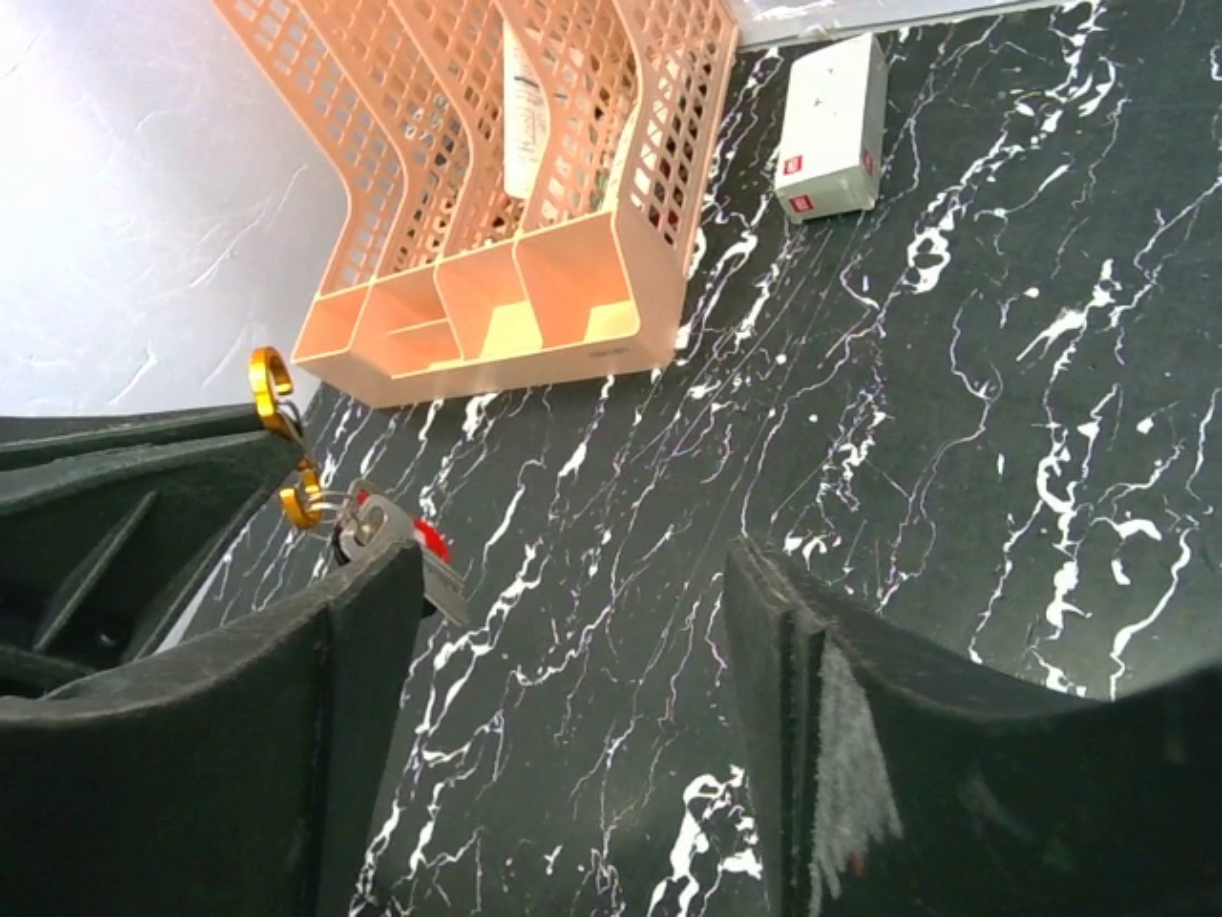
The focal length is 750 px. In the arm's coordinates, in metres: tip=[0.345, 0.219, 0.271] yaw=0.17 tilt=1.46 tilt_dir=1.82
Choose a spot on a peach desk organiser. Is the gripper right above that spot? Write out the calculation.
Peach desk organiser: pixel (461, 287)
Where the gripper would land: (917, 747)
Error right in the picture ≈ -0.235 m
Error up in the picture ≈ 0.345 m
Picture right, in the arm's axes = (cos(yaw), sin(yaw)) = (cos(0.17), sin(0.17)) = (0.986, 0.169)
Picture up, in the arm's axes = (-sin(yaw), cos(yaw)) = (-0.169, 0.986)
Move = error right * picture right + error up * picture up = -0.235 * (0.986, 0.169) + 0.345 * (-0.169, 0.986) = (-0.290, 0.300) m
Target = tip + move = (0.345, 0.219) + (-0.290, 0.300) = (0.055, 0.519) m
Distance to move = sqrt((-0.290)^2 + 0.300^2) = 0.417 m
Lined up (within 0.02 m)? 0.417 >= 0.02, so no
